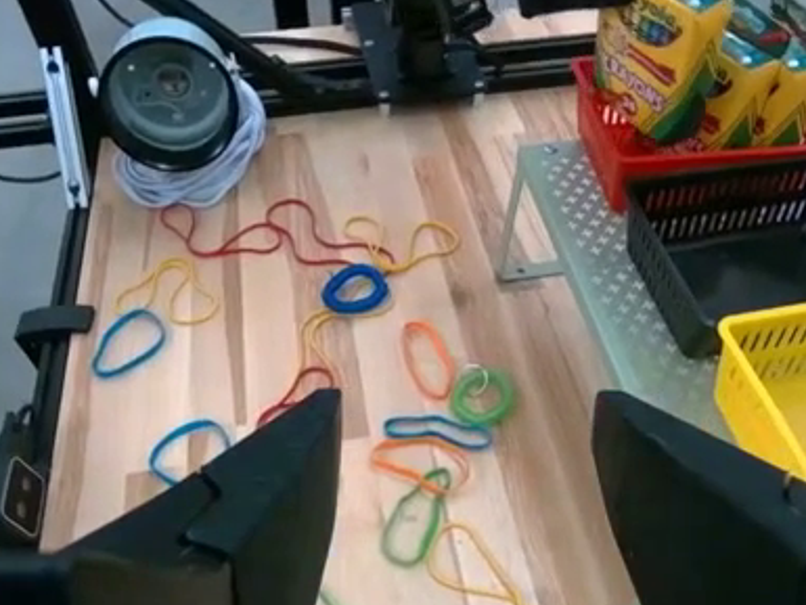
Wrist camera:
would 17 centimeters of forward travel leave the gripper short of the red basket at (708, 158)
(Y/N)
Y
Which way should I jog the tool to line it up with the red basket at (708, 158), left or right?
Right
